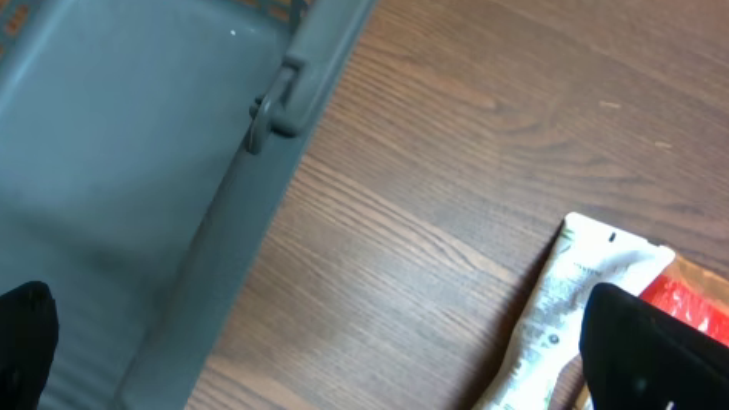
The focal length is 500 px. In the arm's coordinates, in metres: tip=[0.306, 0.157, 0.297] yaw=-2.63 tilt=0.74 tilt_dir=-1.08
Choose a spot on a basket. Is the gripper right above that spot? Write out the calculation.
Basket: pixel (93, 11)
Where the gripper would land: (301, 287)
Offset right in the picture ≈ -0.179 m
Offset up in the picture ≈ 0.220 m
Picture right, in the arm's axes = (cos(yaw), sin(yaw)) = (cos(-2.63), sin(-2.63)) = (-0.872, -0.490)
Picture up, in the arm's axes = (-sin(yaw), cos(yaw)) = (0.490, -0.872)
Move = offset right · picture right + offset up · picture up = -0.179 · (-0.872, -0.490) + 0.220 · (0.490, -0.872) = (0.264, -0.104) m
Goal = tip + move = (0.306, 0.157) + (0.264, -0.104) = (0.570, 0.053) m
Distance to move = √(0.264² + (-0.104)²) = 0.284 m
Lined up (within 0.02 m)? 0.284 ≥ 0.02, so no
